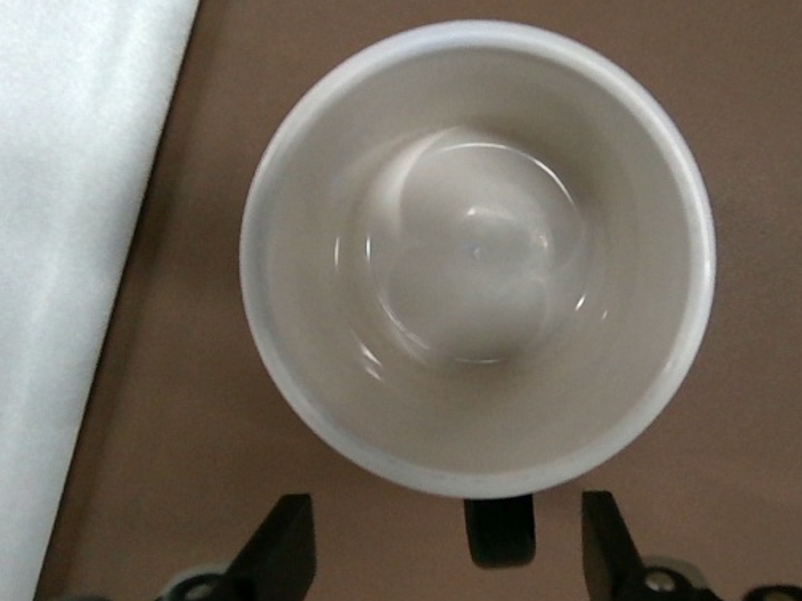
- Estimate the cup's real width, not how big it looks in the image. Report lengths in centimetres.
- Roughly 10.0 centimeters.
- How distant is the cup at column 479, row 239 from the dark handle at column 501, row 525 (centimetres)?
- Roughly 9.4 centimeters.
